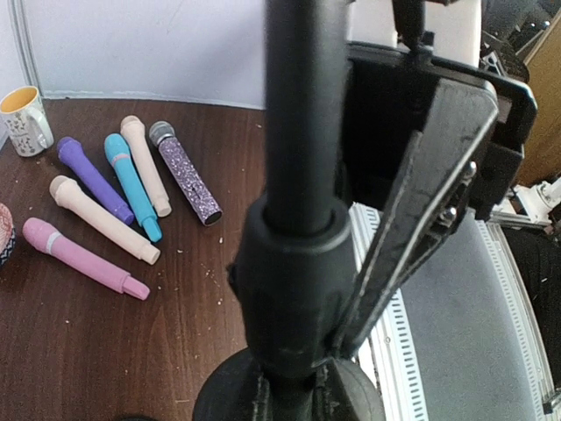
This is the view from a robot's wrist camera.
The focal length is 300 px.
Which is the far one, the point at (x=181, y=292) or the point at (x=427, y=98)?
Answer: point at (x=181, y=292)
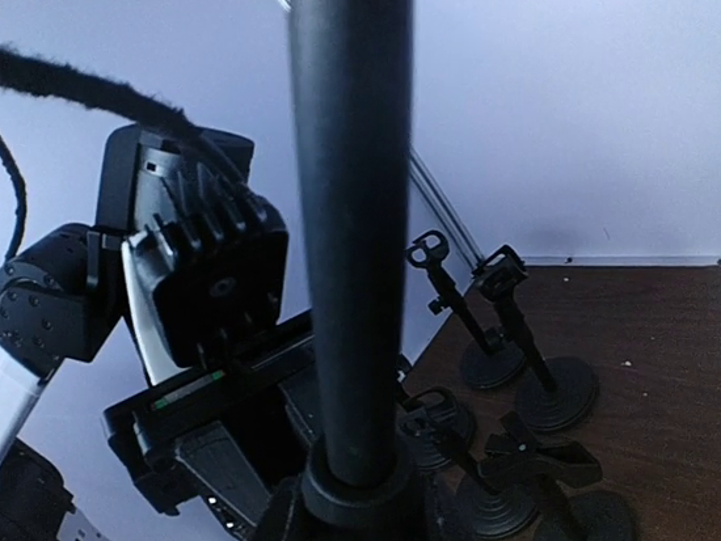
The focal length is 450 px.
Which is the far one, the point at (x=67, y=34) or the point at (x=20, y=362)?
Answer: point at (x=67, y=34)
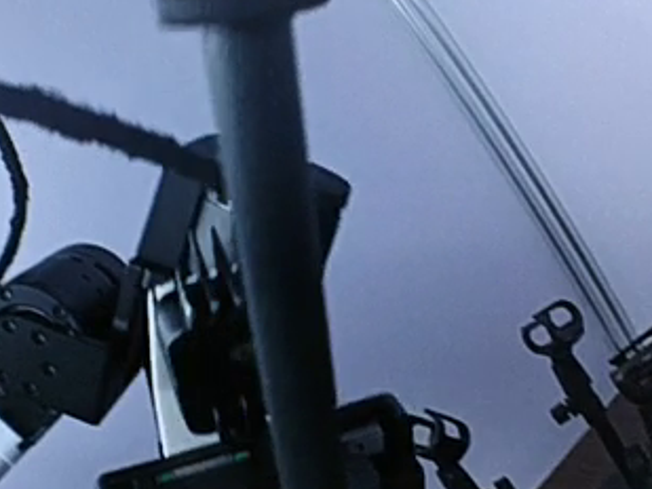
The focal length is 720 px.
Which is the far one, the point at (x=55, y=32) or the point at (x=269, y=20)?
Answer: point at (x=55, y=32)
